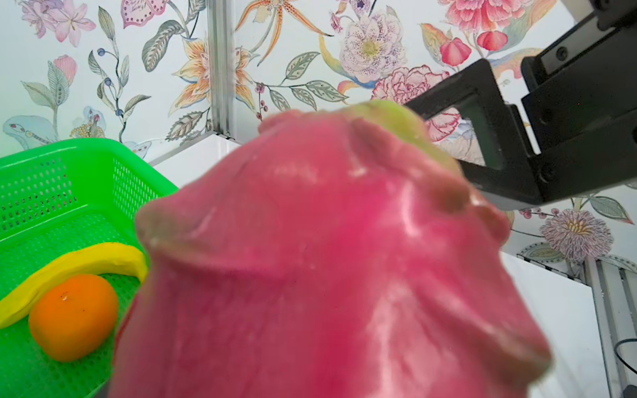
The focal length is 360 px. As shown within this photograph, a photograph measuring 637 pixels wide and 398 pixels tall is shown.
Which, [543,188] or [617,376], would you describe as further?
[617,376]

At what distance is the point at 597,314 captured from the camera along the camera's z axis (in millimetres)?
503

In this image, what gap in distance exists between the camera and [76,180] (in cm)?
51.9

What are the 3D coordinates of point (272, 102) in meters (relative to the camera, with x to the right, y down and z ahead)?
(-0.100, -0.195, 0.745)

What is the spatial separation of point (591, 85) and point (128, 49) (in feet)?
2.120

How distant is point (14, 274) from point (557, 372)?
0.640m

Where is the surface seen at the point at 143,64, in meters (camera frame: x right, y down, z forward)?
(-0.316, -0.229, 0.611)

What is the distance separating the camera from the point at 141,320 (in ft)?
0.208

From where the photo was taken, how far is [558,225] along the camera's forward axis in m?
0.590

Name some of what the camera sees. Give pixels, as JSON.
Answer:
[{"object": "dragon fruit", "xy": [328, 306]}]

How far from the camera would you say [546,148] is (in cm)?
16.3

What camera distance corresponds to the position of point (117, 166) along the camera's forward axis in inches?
19.84

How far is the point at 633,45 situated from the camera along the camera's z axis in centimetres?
12.3

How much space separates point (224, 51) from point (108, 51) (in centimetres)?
23.7

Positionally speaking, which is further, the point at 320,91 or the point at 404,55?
the point at 320,91

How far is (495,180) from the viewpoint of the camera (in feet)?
0.521

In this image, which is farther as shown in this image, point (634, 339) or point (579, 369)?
point (634, 339)

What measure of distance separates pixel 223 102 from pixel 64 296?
0.521 m
